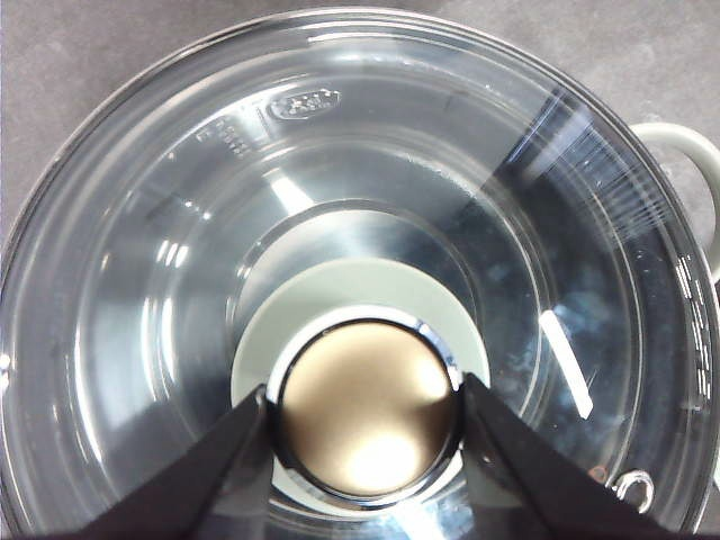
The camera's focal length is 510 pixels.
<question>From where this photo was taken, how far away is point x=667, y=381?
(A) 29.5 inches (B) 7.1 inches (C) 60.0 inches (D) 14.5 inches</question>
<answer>B</answer>
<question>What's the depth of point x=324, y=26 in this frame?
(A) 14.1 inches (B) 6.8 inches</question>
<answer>B</answer>
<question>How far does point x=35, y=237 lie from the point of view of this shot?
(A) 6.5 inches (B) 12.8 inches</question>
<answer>A</answer>
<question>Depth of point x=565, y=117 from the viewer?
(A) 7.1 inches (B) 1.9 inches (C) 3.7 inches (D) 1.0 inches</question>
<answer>A</answer>
